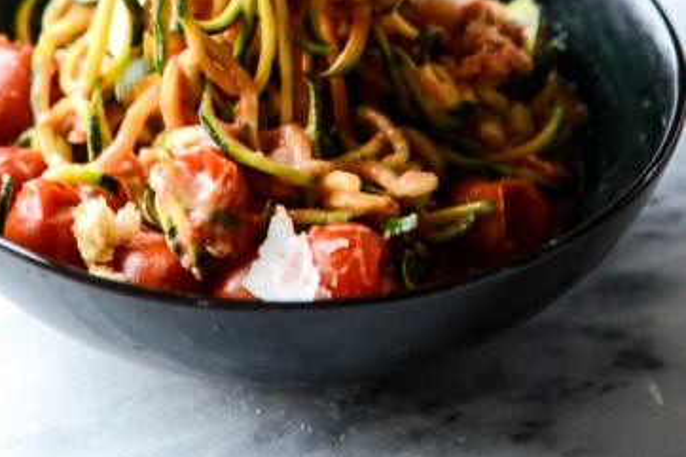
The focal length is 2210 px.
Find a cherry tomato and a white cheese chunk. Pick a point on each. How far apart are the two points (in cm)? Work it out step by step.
Cherry tomato: at (205, 203), depth ≈ 51.6 cm
White cheese chunk: at (285, 264), depth ≈ 51.0 cm
Difference in the image plane ≈ 2.3 cm
Depth difference = 51.6 − 51.0 = 0.6 cm
Straight-line distance = √(difference in the image plane² + depth difference²) = √(2.3² + 0.6²) = 2.4 cm
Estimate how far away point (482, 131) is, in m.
0.580
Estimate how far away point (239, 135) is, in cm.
53.8
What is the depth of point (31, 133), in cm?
57.6
